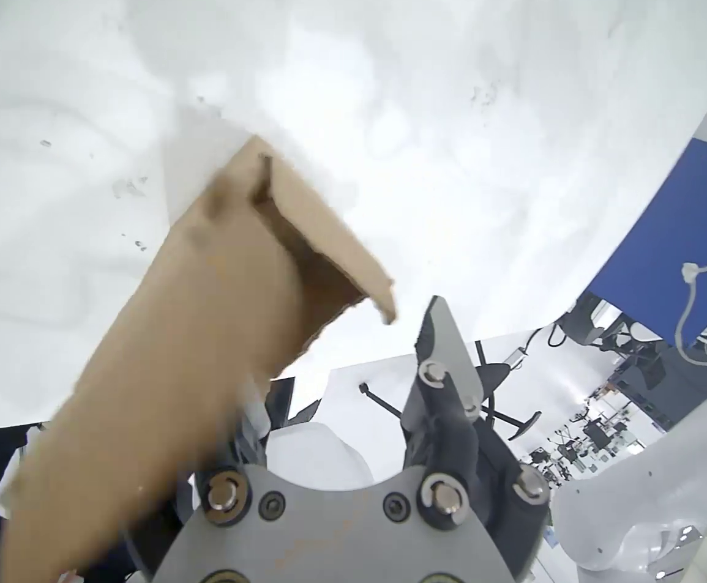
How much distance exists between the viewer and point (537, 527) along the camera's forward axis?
0.208 ft

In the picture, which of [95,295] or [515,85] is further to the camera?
[515,85]

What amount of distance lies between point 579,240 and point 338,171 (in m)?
0.382

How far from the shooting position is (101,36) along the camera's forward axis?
11.2 cm

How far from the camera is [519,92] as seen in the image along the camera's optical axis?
22.7 cm

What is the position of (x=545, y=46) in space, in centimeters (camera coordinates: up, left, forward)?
(17.9, -14.0, 21.2)

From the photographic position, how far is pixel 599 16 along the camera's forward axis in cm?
21.5

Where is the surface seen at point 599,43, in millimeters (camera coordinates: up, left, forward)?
(201, -199, 230)

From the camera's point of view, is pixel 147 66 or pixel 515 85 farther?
pixel 515 85

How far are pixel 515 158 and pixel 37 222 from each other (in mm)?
347

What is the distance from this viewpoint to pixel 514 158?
0.266m

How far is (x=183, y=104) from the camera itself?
0.462 feet

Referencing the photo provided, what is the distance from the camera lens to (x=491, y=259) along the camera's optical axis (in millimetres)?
346

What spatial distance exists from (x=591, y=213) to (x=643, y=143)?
92mm

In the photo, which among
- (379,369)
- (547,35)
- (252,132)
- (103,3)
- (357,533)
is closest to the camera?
(357,533)

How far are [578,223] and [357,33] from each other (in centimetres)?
36.7

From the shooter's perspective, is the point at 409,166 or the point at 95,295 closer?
the point at 95,295

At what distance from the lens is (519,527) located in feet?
0.210

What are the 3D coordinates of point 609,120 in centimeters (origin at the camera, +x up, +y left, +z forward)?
(17.0, -25.4, 29.0)

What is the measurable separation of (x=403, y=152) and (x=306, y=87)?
8.1cm

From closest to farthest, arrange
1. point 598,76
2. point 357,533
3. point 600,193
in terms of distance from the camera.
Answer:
1. point 357,533
2. point 598,76
3. point 600,193

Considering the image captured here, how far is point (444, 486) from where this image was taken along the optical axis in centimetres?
6.0

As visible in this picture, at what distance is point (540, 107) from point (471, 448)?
285 millimetres
